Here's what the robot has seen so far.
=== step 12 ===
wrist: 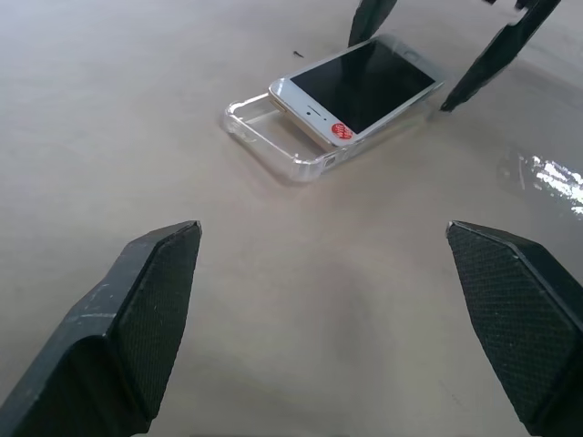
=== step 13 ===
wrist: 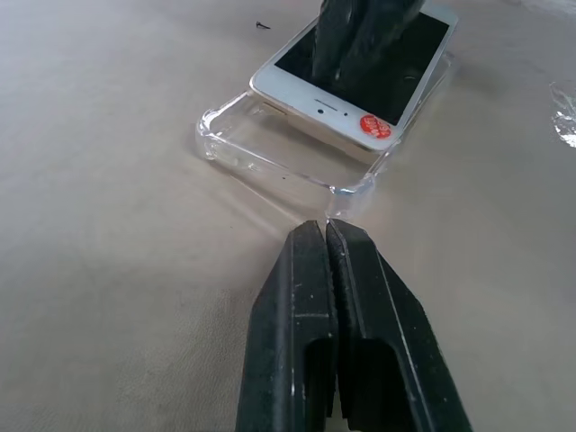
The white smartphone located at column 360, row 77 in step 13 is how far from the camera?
13.1cm
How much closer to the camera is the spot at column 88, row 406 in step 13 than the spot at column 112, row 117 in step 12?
8.6cm
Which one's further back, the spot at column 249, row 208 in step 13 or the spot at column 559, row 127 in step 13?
the spot at column 559, row 127 in step 13
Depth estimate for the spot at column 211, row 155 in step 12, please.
16.2cm
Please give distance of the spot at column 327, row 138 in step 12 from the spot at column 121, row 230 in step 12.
10.1cm
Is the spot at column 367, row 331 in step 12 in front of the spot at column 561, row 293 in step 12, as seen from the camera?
no
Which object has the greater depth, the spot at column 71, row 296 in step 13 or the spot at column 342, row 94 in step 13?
the spot at column 342, row 94 in step 13
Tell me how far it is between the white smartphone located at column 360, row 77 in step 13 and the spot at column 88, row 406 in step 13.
12.9cm
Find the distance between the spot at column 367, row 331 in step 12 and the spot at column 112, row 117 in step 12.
14.2cm
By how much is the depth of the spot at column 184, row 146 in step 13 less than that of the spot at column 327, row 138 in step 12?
4.7cm
